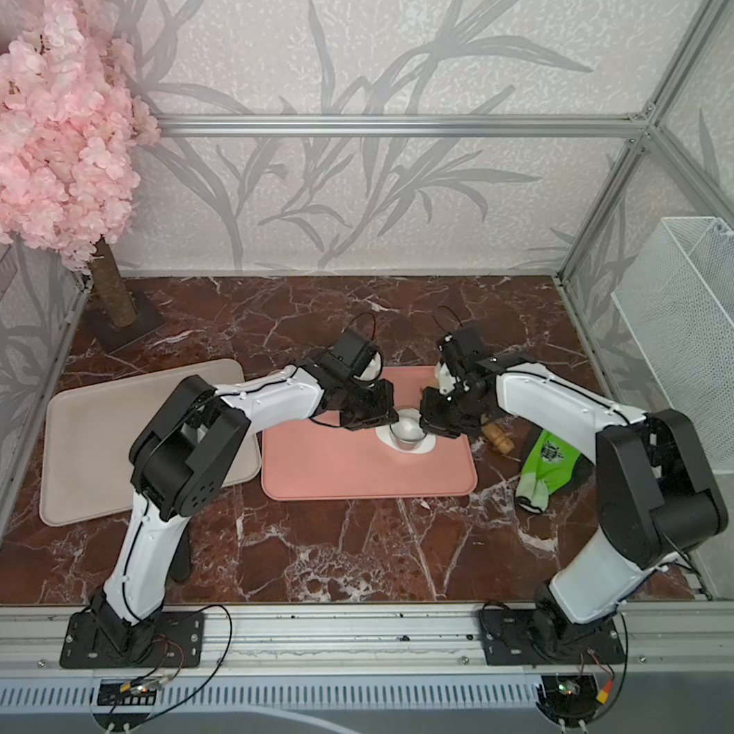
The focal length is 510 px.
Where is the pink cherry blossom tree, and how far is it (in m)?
(37, 135), 0.700 m
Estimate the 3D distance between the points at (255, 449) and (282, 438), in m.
0.054
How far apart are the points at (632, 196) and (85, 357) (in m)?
1.182
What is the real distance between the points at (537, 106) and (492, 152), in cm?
11.3
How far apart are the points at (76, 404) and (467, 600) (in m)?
0.777
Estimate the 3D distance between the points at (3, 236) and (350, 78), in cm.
63.1
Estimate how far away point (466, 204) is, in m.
1.132
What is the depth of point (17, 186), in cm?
68.8
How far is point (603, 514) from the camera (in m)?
0.507
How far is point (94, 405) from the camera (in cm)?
100.1
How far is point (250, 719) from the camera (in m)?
0.698
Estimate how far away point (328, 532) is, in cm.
85.4
